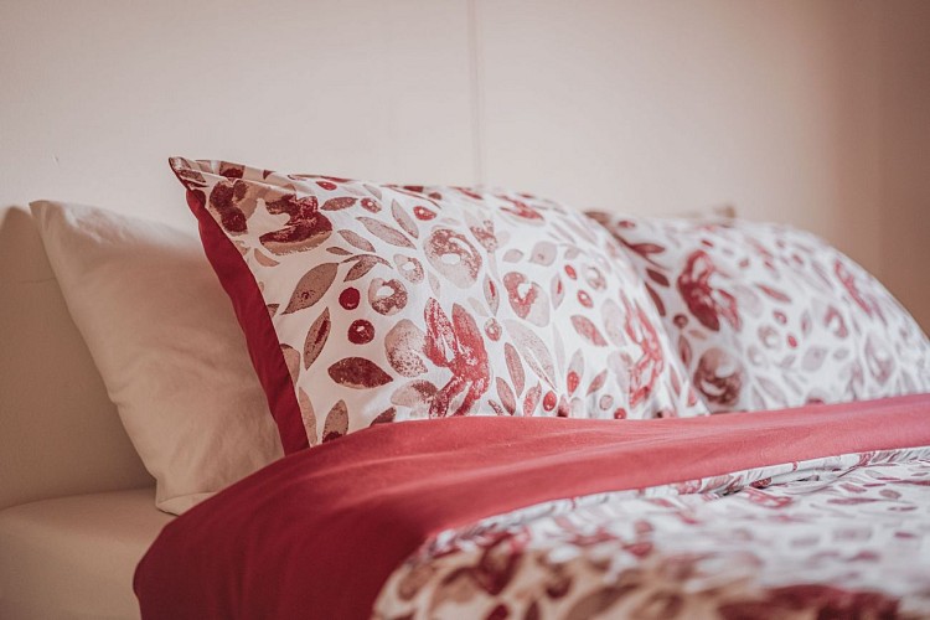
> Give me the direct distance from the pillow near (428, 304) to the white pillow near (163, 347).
About 0.37 m.
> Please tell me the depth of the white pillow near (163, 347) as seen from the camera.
About 2.19 m.
